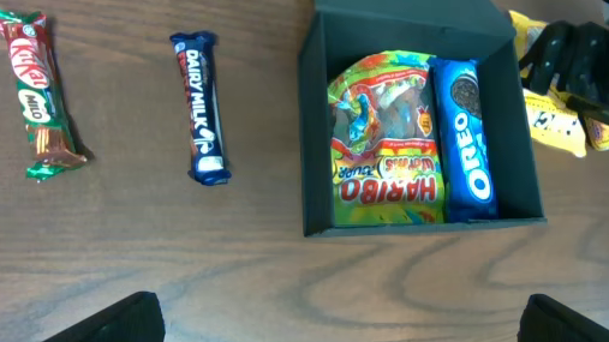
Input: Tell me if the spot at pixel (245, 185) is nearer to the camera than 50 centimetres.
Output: Yes
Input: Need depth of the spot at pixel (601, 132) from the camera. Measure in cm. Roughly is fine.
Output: ~42 centimetres
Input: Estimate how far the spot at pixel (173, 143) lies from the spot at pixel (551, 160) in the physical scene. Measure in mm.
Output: ~413 millimetres
